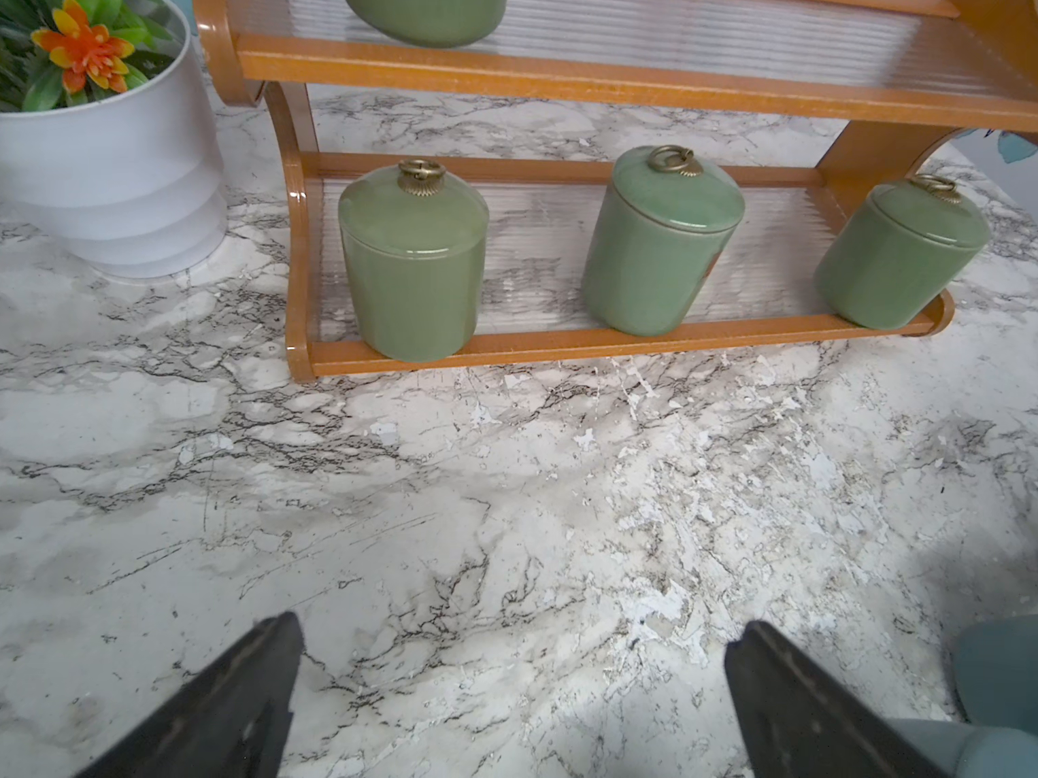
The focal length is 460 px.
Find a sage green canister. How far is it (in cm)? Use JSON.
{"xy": [914, 235], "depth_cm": 28.9}
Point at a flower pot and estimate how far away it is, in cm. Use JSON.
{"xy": [107, 173], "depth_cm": 22.8}
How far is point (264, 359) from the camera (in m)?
0.286
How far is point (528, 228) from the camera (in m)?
0.375
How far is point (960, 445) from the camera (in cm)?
34.0
